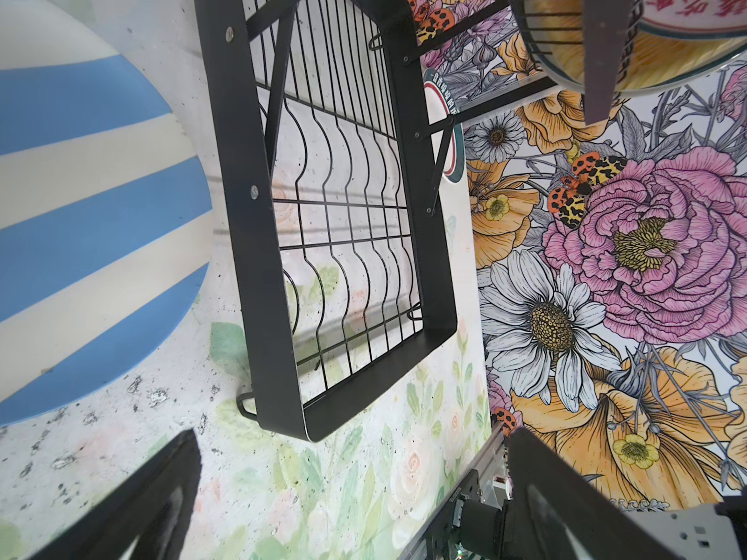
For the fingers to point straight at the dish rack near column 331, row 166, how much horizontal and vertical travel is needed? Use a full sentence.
Getting the TCP in line with the dish rack near column 331, row 166 takes 2.2 cm to the left and 2.9 cm up.
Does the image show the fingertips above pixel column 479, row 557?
Yes.
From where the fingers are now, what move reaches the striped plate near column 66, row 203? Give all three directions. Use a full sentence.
For the jaws to reach the striped plate, they need to travel 15.5 cm to the left, 4.1 cm up and 10.8 cm forward.
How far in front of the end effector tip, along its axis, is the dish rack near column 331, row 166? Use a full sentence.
The axial distance from the jaws to the dish rack near column 331, row 166 is 28.6 cm.
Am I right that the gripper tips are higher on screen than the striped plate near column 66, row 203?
No.
